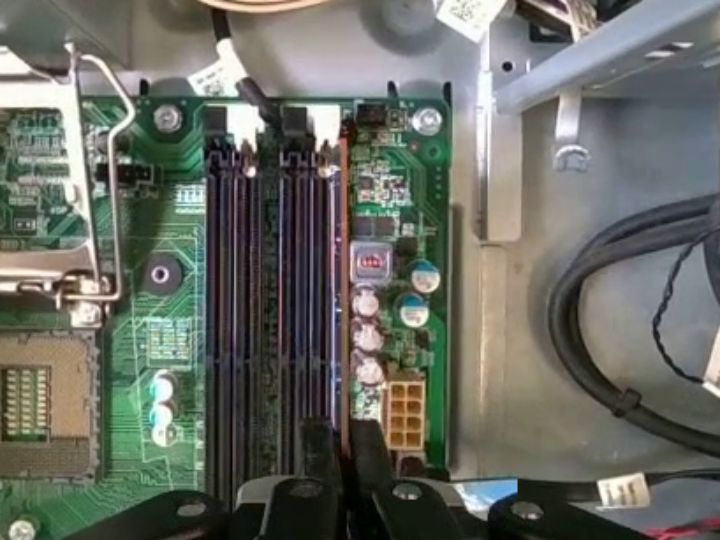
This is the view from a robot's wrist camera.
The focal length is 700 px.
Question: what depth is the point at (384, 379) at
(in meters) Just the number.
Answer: 0.190

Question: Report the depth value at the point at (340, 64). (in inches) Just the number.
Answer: 7.9

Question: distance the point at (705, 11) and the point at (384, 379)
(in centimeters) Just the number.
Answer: 12.0

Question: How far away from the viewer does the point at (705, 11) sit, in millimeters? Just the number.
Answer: 97

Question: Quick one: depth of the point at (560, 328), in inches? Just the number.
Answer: 8.3

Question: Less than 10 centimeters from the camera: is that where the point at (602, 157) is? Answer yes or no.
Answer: no

